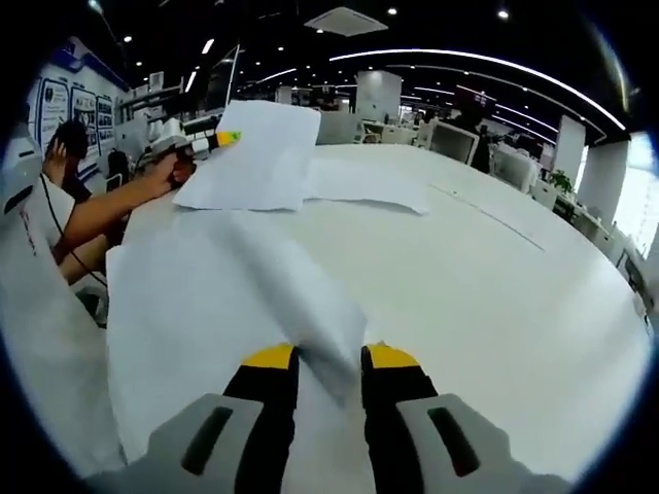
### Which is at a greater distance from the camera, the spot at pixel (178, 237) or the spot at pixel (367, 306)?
the spot at pixel (178, 237)

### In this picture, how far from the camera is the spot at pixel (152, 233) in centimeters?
22.2 cm

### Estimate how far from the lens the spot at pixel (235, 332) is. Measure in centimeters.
13.1 cm

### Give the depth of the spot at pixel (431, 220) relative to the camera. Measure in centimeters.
28.7 cm

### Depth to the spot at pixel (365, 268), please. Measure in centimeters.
19.5 cm

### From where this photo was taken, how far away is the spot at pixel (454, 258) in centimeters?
21.4 cm

